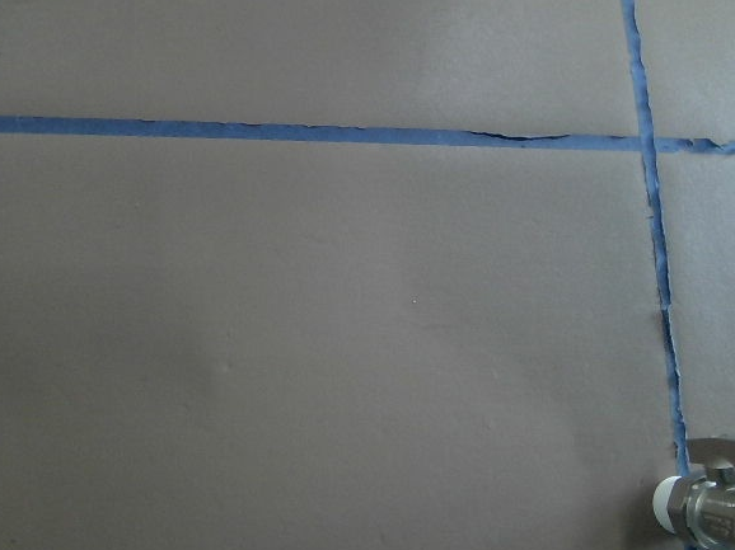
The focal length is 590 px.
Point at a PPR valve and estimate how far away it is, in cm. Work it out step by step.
Location: (693, 506)
Edges: (693, 440), (693, 545)
Size in pixels = 545 − 440 = 105 px
True size ≈ 5.5 cm
Distance = focal length × true size / size in pixels = 590 × 5.5 / 105 = 30.9 cm
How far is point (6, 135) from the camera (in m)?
0.326
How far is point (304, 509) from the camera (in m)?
0.311
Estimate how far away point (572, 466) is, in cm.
33.0
